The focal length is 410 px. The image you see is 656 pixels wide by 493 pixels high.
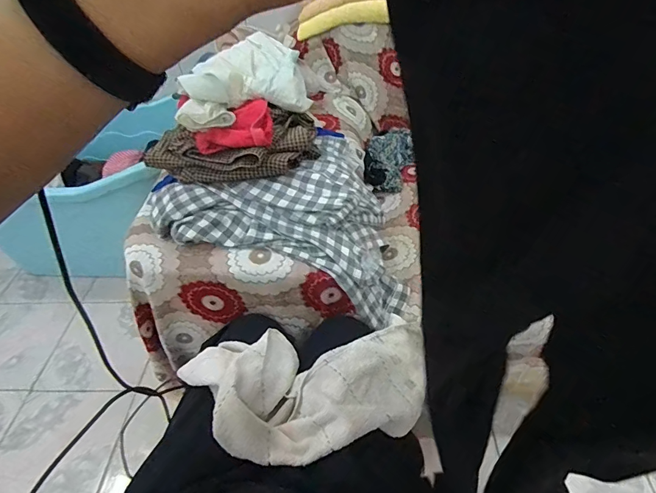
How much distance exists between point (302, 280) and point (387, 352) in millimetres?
182

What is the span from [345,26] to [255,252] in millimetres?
735

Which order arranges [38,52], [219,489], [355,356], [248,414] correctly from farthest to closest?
[355,356] > [248,414] > [219,489] > [38,52]

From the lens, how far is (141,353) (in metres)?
1.184

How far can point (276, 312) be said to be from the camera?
0.738 meters

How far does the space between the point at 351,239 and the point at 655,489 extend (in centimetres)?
85.1

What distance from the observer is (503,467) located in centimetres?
74.8

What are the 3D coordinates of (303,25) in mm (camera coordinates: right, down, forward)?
(-67, -597, 1109)

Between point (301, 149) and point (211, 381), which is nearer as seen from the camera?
point (211, 381)

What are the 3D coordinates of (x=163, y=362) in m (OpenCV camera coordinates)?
(-0.352, 0.248, 0.877)

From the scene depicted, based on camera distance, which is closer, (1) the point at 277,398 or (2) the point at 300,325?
(1) the point at 277,398

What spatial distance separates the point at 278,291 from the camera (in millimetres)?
698

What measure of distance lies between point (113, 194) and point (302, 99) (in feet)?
1.961

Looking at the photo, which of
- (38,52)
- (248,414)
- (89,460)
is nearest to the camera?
(38,52)

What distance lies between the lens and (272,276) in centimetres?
69.3

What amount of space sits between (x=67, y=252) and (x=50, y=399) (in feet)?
1.339

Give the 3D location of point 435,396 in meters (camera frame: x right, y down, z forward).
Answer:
(0.156, 0.217, 0.593)

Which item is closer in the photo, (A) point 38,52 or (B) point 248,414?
(A) point 38,52

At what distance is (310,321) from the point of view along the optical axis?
73.8 centimetres

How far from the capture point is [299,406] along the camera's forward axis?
557 mm

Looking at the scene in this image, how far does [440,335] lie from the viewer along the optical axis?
572 mm

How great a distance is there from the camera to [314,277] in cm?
68.5

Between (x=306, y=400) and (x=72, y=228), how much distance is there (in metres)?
0.914
